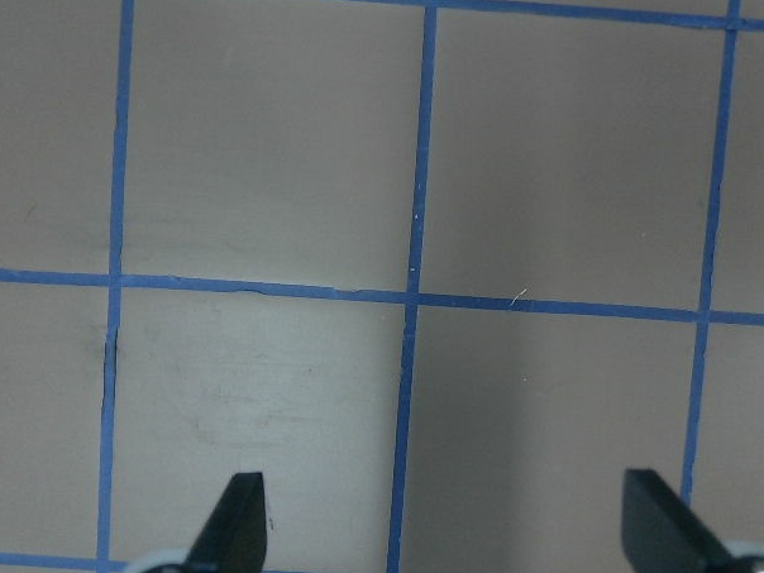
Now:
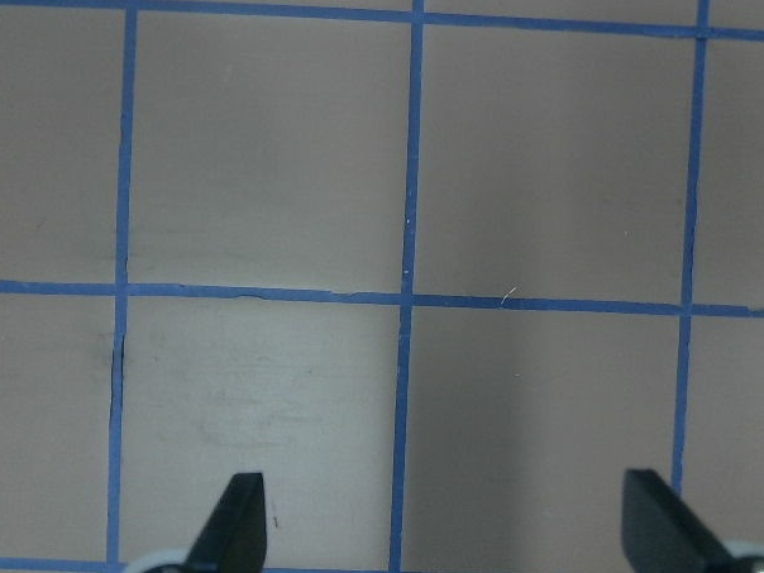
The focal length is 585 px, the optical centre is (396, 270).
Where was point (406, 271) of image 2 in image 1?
[413, 269]
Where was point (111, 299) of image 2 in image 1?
[105, 290]
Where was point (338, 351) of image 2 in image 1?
[339, 350]
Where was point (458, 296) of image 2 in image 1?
[466, 296]
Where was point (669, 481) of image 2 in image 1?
[677, 489]
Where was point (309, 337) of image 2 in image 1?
[309, 334]
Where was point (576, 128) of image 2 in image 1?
[595, 122]
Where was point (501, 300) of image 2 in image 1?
[511, 301]
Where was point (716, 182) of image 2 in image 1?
[740, 184]
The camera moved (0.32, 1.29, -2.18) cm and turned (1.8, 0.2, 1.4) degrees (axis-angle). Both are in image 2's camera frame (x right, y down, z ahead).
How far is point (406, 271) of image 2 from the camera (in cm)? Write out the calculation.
Match in image 1: (413, 269)
Lens distortion: small
Without the rotation = (413, 269) rotated by (-1.8, -0.2, -1.4) degrees = (411, 287)
Parallax in y = 287 - 271 = 16 px
Pixels from centre = 287 - 270 = 17 px
Depth = (focal length * move down - pixels from centre * move ahead) / parallax = (585 * 1.29 - 17 * (-2.18)) / 16 = (754.65 - (-37.06)) / 16 = 791.71 / 16 = 49.5 cm
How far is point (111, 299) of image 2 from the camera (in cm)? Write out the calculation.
Match in image 1: (105, 290)
Lens distortion: small
Without the rotation = (105, 290) rotated by (-1.8, -0.2, -1.4) degrees = (103, 316)
Parallax in y = 316 - 299 = 17 px
Pixels from centre = 316 - 270 = 46 px
Depth = (focal length * move down - pixels from centre * move ahead) / parallax = (585 * 1.29 - 46 * (-2.18)) / 17 = (754.65 - (-100.28)) / 17 = 854.93 / 17 = 50.3 cm
